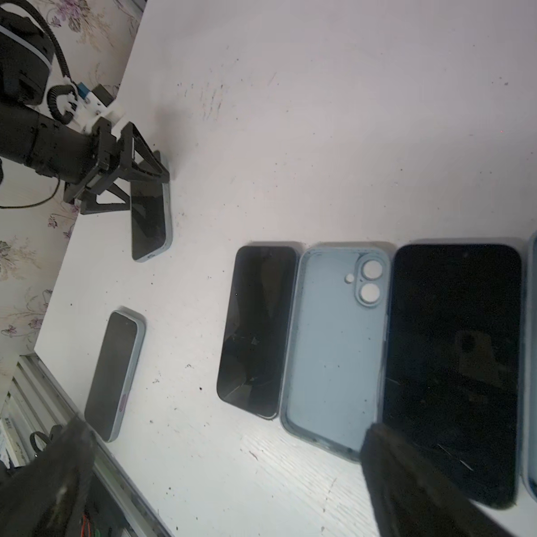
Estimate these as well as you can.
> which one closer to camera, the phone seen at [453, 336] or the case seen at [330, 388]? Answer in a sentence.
Between the phone seen at [453, 336] and the case seen at [330, 388], the one that comes first in depth is the phone.
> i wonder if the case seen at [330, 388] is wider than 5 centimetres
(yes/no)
Yes
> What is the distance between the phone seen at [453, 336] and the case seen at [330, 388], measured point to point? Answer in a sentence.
As the crow flies, the phone seen at [453, 336] to the case seen at [330, 388] is 9.2 centimetres.
